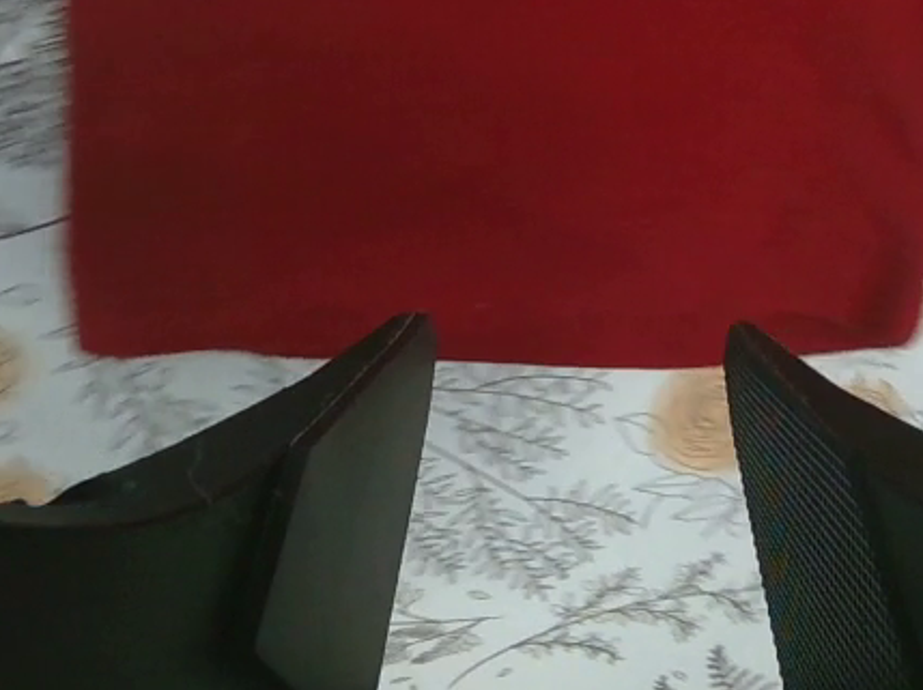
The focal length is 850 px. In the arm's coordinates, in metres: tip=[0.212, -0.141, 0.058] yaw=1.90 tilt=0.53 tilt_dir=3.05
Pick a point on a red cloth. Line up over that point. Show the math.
Red cloth: pixel (569, 35)
Spot straight below the gripper: (527, 245)
Error right in the picture ~ 0.009 m
Error up in the picture ~ 0.045 m
Picture right, in the arm's axes = (cos(yaw), sin(yaw)) = (cos(1.90), sin(1.90)) = (-0.323, 0.946)
Picture up, in the arm's axes = (-sin(yaw), cos(yaw)) = (-0.946, -0.323)
Move = error right * picture right + error up * picture up = 0.009 * (-0.323, 0.946) + 0.045 * (-0.946, -0.323) = (-0.045, -0.006) m
Goal = tip + move = (0.212, -0.141) + (-0.045, -0.006) = (0.167, -0.147) m
Distance to move = sqrt((-0.045)**2 + (-0.006)**2) = 0.045 m
Lined up before the move (within 0.02 m)? 0.045 >= 0.02, so no
